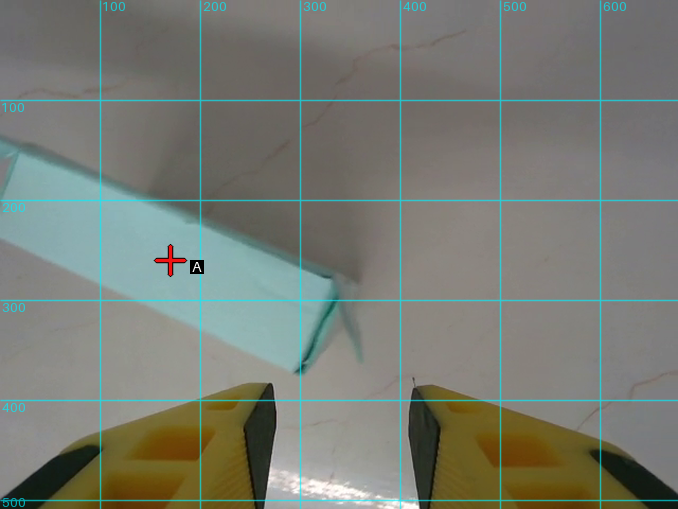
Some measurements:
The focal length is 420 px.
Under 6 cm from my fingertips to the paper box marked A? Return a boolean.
False
